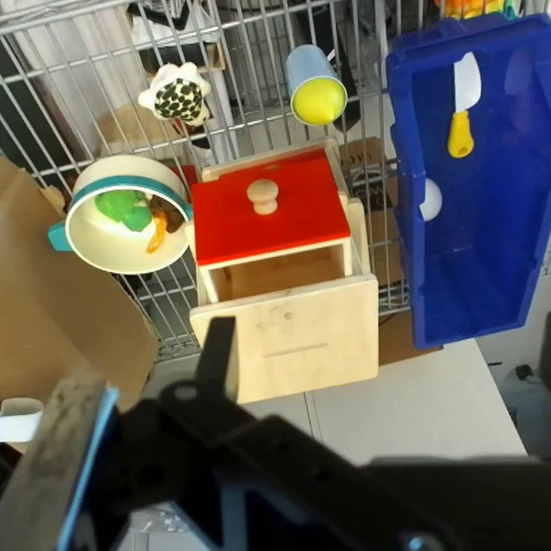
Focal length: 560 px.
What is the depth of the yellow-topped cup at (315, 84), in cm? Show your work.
Physical span: about 4.3 cm
Opposite edges: (289, 89), (338, 80)
Span in pixels = sqrt((338 - 289)^2 + (89 - 80)^2) = 50 px
Depth = focal length * physical span / span in pixels = 560 * 4.3 / 50 = 48.2 cm
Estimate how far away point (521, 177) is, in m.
0.544
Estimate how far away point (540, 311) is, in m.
2.202
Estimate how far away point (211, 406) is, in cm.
11.0
